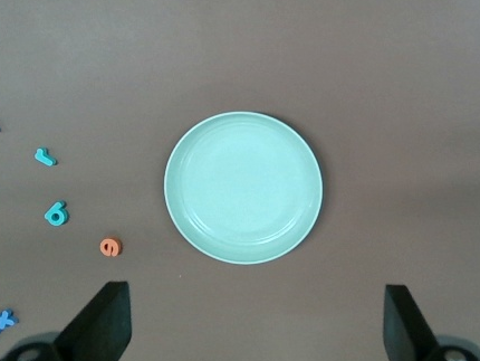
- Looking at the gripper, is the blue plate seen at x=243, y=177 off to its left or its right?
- left
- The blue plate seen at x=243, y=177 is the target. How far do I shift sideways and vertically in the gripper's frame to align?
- left 45 mm, down 38 mm
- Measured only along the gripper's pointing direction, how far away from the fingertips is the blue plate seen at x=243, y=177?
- 394 mm
